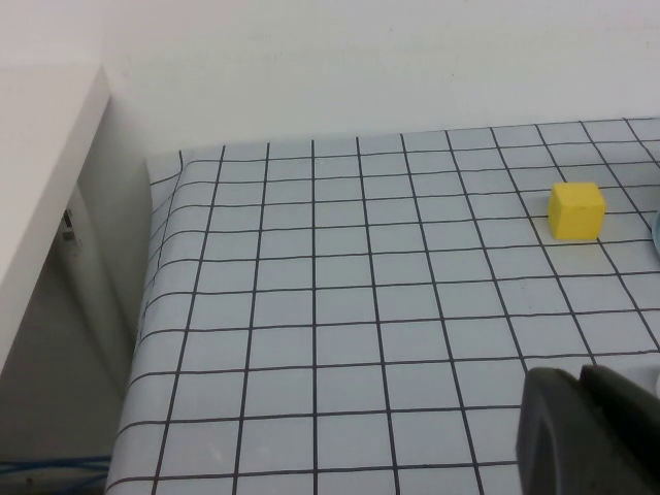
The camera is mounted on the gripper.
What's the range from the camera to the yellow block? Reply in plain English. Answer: Roughly 54.3 centimeters.
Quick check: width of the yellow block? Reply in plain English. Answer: It measures about 4.7 centimeters.
